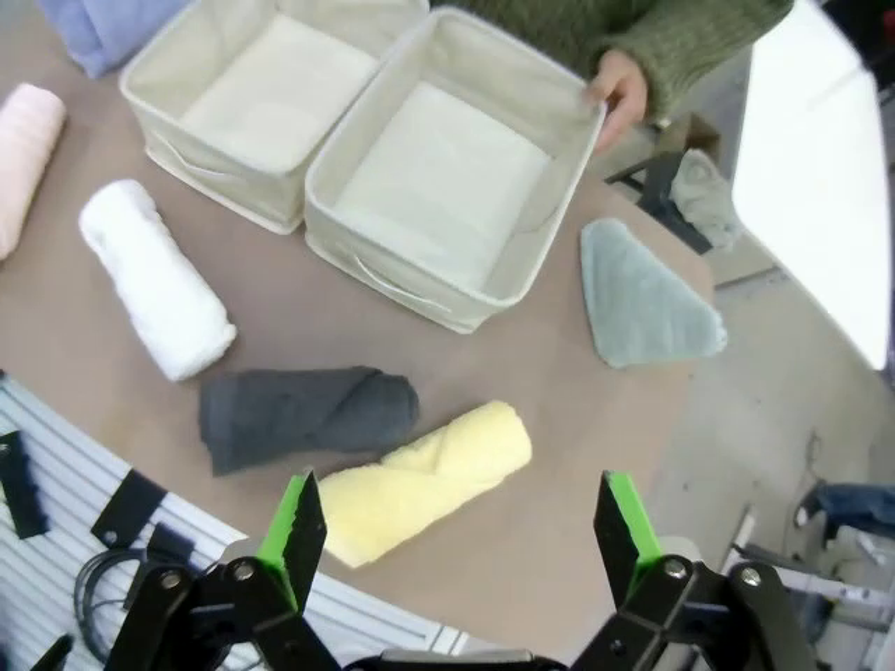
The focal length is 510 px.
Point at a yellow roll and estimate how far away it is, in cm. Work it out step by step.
Position in the image: (420, 484)
Opposite edges: (405, 444), (439, 519)
Apparent size = sqrt((439 - 405)^2 + (519 - 444)^2) = 82 px
Physical size: about 8.0 cm
Distance from the camera = focal length * physical size / apparent size = 510 * 8.0 / 82 = 49.8 cm
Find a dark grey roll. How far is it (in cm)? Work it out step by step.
Position in the image: (308, 415)
Opposite edges: (302, 371), (314, 451)
Apparent size = sqrt((314 - 302)^2 + (451 - 371)^2) = 81 px
Physical size: about 7.6 cm
Distance from the camera = focal length * physical size / apparent size = 510 * 7.6 / 81 = 47.9 cm
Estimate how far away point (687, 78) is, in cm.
50.6
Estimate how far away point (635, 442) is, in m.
0.616
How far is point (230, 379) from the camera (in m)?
0.434
